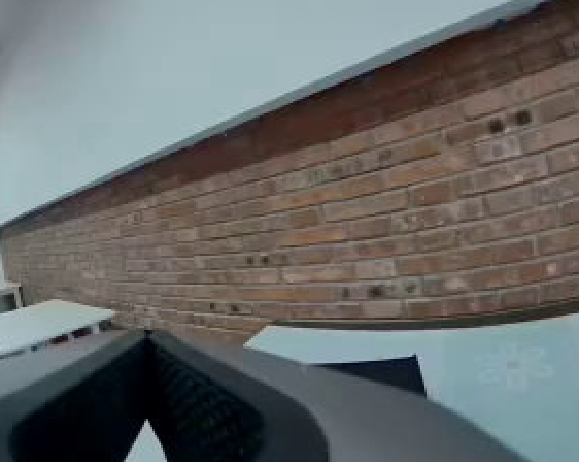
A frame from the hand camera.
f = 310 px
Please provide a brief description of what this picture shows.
The picture shows a tilted view of a brick wall below a plain pale surface, with white surfaces and dark gripper parts in the lower portion of the view.
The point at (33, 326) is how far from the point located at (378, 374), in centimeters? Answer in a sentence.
The direct distance between the point located at (378, 374) and the point at (33, 326) works out to 148.4 cm.
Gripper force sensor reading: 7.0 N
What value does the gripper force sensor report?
7.0 N
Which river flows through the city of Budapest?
The Danube flows through Budapest.
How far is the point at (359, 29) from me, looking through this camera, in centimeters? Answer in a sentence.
The camera is separated from the point at (359, 29) by 68.8 cm.
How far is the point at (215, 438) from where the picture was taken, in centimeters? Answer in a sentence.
The camera sees the point at (215, 438) at a depth of 8.0 cm.
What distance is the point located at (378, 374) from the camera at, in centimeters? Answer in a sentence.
The distance from the camera to the point located at (378, 374) comes out to 57.3 cm.
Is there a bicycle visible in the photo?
No, there is not.
